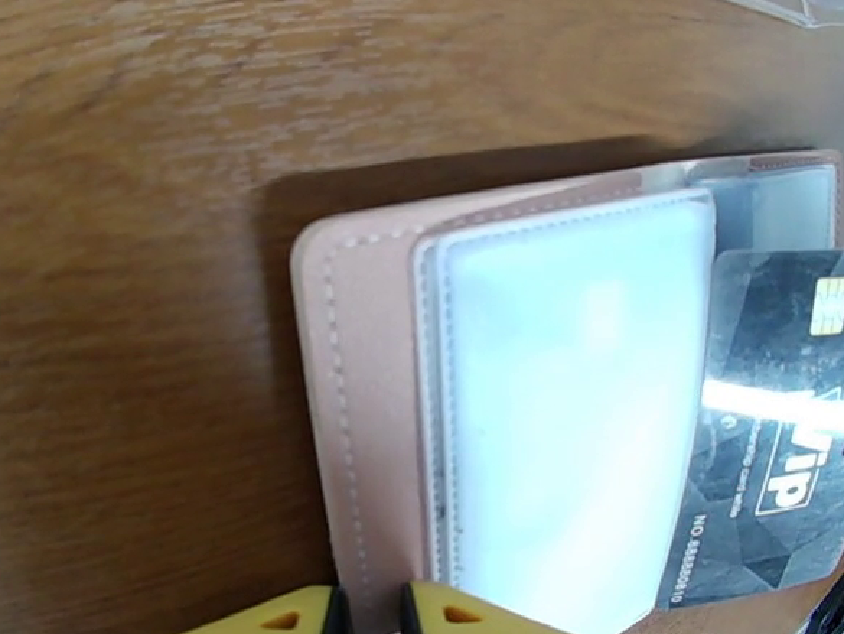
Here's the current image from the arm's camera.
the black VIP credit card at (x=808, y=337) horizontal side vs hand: Right
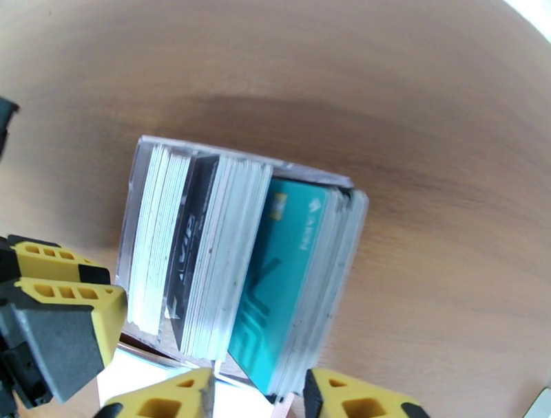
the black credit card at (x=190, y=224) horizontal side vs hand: Left
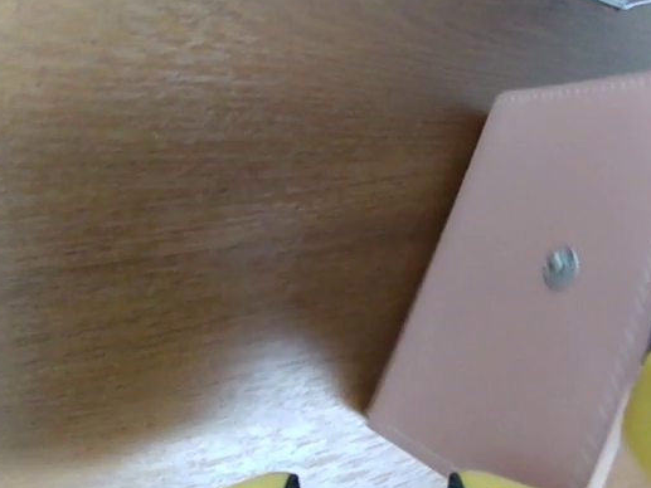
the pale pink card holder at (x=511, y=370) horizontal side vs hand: Right
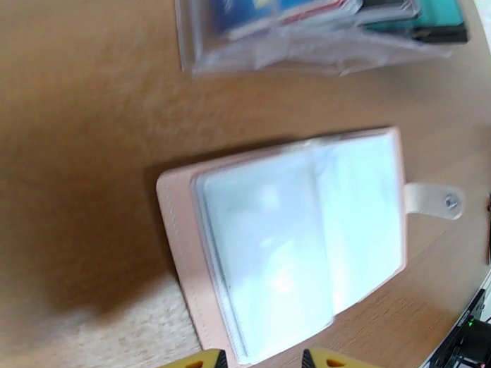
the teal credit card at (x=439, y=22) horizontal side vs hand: Right
